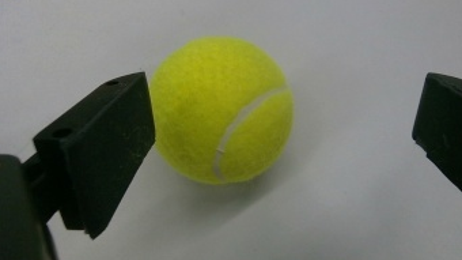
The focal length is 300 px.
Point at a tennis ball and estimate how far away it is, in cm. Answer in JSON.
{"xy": [222, 97], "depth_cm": 10.6}
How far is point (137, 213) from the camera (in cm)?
14.7
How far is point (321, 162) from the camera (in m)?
0.164
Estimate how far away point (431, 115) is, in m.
0.088
